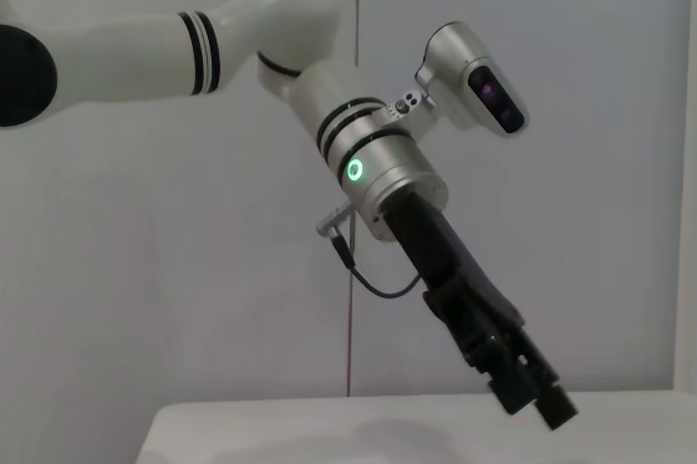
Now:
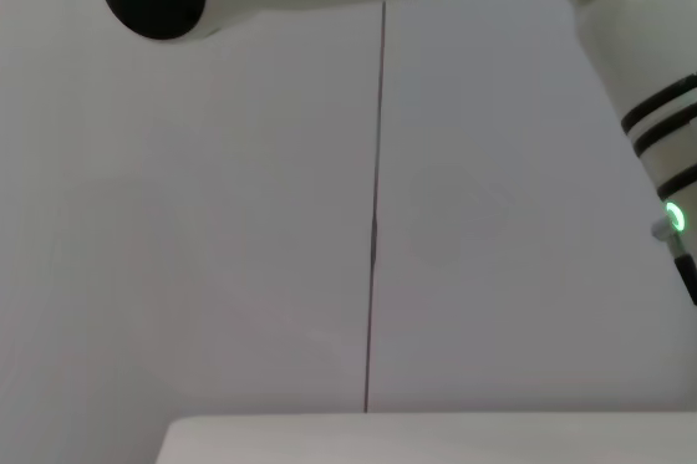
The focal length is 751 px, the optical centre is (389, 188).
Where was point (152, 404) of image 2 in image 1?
[138, 394]
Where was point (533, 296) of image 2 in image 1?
[507, 282]
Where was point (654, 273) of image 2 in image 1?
[626, 256]
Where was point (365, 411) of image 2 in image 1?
[345, 395]
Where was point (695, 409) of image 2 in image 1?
[670, 388]
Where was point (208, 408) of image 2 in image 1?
[192, 396]
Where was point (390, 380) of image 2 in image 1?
[369, 365]
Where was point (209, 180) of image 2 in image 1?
[187, 177]
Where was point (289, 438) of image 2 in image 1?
[269, 425]
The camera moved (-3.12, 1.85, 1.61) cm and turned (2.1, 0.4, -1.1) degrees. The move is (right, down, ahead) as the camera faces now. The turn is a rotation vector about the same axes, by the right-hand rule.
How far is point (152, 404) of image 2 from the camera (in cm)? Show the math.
Match in image 1: (138, 394)
Lens distortion: small
Corrected for the turn = (138, 394) rotated by (-2.1, -0.4, 1.1) degrees = (125, 419)
Parallax in x = 125 − 152 = -27 px
Pixels from centre = 125 − 389 = -264 px
Depth = (focal length × move right − pixels from centre × move ahead) ÷ parallax = (751 × (-3.12) − (-264) × 1.61) ÷ (-27) = (-2343.12 − (-425.04)) ÷ (-27) = -1918.08 ÷ (-27) = 71.0 cm
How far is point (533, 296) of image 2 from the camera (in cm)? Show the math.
Match in image 1: (507, 282)
Lens distortion: small
Corrected for the turn = (507, 282) rotated by (-2.1, -0.4, 1.1) degrees = (500, 312)
Parallax in x = 500 − 533 = -33 px
Pixels from centre = 500 − 389 = 111 px
Depth = (focal length × move right − pixels from centre × move ahead) ÷ parallax = (751 × (-3.12) − 111 × 1.61) ÷ (-33) = (-2343.12 − 178.71) ÷ (-33) = -2521.83 ÷ (-33) = 76.4 cm
